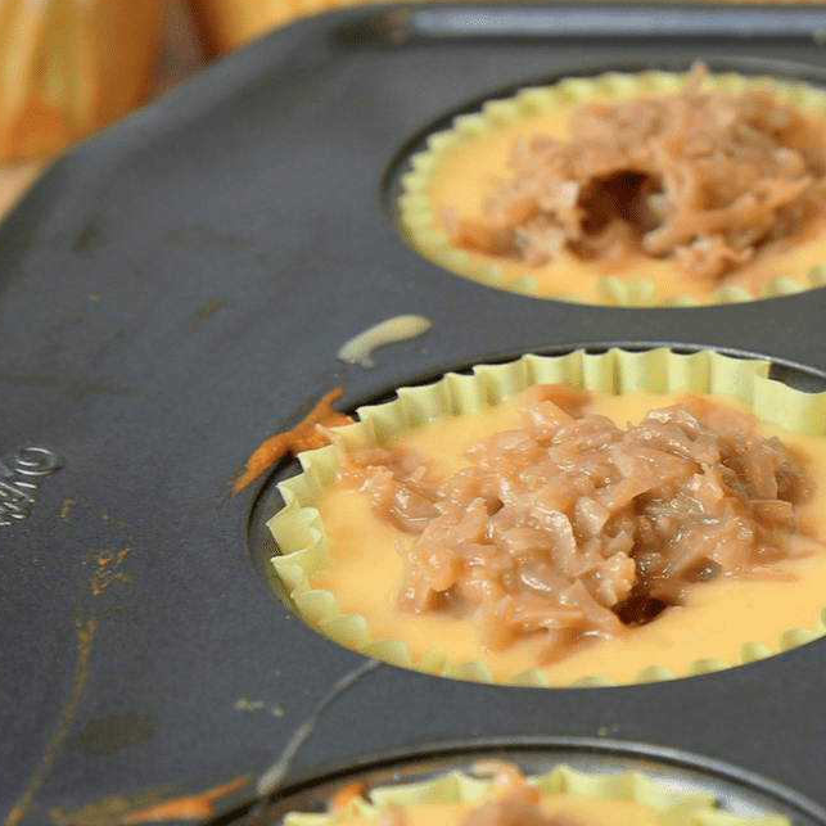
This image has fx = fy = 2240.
> Next: overall length of the shredded coconut topping at <586, 514>. (Unit: cm) Reply in plain English.
About 4.5 cm, I think.
> Who is nearer to the camera, the yellow pleated cupcake liner at <599, 379> or the orange cake batter at <657, 641>? Reply in plain English.
It's the orange cake batter.
> How far apart, point to point, are the orange cake batter at <657, 641> and the yellow pleated cupcake liner at <599, 379> in cm? Reply in plain English.
approx 4.3 cm
